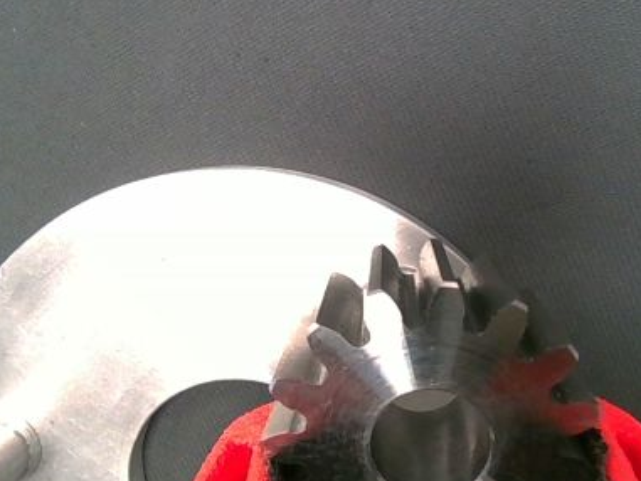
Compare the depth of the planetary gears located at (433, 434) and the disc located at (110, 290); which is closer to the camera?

The planetary gears.

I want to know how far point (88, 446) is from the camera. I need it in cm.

14.0 cm.

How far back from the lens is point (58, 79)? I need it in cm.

13.3 cm.

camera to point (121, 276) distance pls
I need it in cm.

13.1 cm.

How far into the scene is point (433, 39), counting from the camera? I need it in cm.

12.3 cm.

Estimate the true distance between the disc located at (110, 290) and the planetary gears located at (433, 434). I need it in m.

0.076 m.

